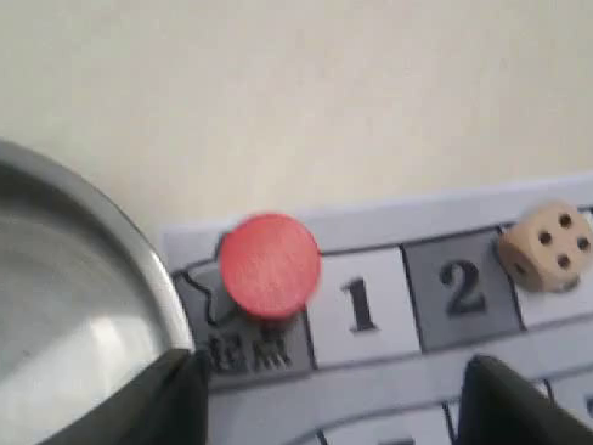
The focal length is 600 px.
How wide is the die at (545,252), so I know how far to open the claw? I'd estimate 0.037 m.
